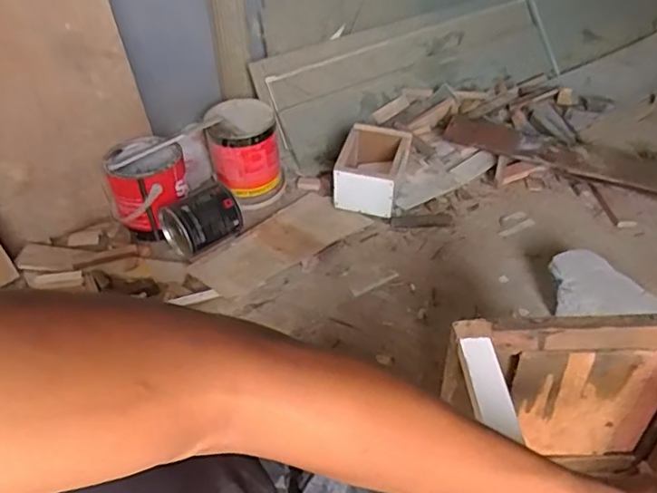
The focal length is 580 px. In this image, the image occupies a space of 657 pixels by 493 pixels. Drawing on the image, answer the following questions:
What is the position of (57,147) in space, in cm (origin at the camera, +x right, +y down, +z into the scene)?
(-51.2, -18.7, 110.5)

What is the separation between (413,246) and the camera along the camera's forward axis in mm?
1155

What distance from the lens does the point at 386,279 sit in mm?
1083

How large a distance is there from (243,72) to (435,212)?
1.722ft

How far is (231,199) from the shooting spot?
113.5cm

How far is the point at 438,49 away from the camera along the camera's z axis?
1579 millimetres

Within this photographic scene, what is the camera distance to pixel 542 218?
1209mm

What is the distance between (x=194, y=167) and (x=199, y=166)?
1.3 cm

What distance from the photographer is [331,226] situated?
3.911ft

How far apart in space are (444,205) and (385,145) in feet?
0.59

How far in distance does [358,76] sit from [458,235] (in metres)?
0.52

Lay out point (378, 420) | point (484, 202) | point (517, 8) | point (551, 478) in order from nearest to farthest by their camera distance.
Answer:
point (378, 420) < point (551, 478) < point (484, 202) < point (517, 8)

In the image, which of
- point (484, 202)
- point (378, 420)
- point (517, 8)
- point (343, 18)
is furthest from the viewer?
point (517, 8)

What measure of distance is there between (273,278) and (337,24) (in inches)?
28.20

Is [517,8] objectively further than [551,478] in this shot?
Yes

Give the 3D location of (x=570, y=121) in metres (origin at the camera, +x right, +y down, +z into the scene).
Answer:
(0.619, -0.319, 1.496)

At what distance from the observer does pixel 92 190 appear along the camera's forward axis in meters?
1.17

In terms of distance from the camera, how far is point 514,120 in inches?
57.03

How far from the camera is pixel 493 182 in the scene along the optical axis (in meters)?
1.30

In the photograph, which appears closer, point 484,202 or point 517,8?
point 484,202

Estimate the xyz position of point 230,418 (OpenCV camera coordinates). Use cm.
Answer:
(-4.5, 7.9, 27.0)

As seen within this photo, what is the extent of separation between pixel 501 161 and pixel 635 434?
79.7 centimetres
